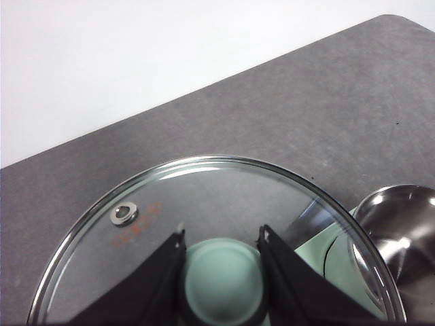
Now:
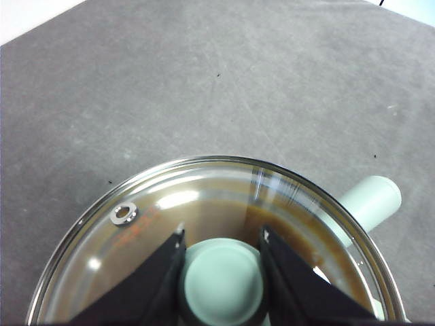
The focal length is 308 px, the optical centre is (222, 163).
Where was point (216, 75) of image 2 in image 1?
[396, 123]
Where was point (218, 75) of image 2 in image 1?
[397, 123]
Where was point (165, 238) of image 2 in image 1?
moved
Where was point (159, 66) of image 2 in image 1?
[351, 107]
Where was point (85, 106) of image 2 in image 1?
[297, 123]
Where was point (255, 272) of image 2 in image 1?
moved
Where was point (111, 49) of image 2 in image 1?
[316, 88]
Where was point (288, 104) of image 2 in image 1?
out of view
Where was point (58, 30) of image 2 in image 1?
[280, 67]
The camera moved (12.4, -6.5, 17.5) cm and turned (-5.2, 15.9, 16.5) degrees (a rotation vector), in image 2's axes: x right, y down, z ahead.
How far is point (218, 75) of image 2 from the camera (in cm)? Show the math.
Match in image 1: (397, 123)
Lens distortion: small
Corrected for the turn = (397, 123) rotated by (5.2, -15.9, -16.5) degrees = (280, 67)
Disparity in x = 280 - 218 = 62 px
Pixels from centre = 280 - 222 = 58 px
Depth = (focal length · move right - pixels from centre · move ahead) / disparity = (308 · 12.4 - 58 · 17.5) / 62 = (3819.2 - 1015) / 62 = 2804.2 / 62 = 45.2 cm
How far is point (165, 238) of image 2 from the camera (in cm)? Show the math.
Match in image 1: it moved, so can't triangulate
Depth by eye ≈ 14.9 cm
